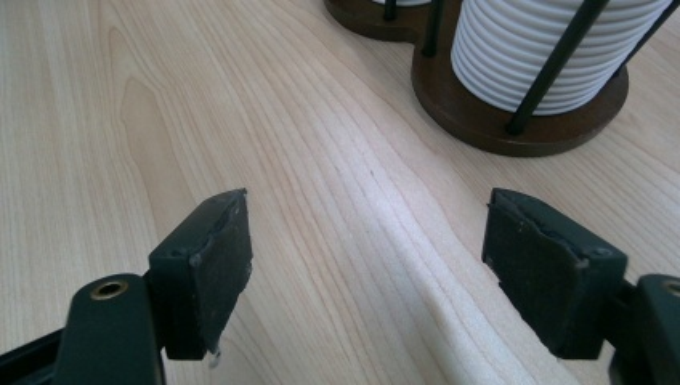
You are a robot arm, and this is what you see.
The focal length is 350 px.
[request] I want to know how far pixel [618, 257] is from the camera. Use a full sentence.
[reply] The z-distance from the camera to pixel [618, 257] is 2.5 in.
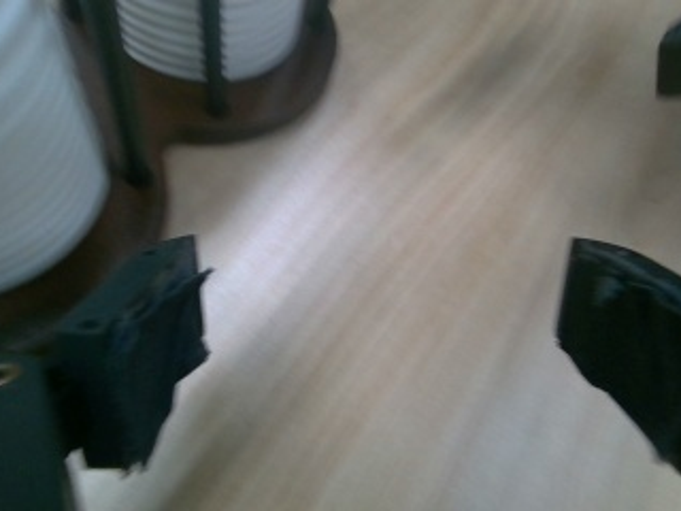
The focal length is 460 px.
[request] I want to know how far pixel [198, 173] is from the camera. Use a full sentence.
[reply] The z-distance from the camera to pixel [198, 173] is 6.4 in.
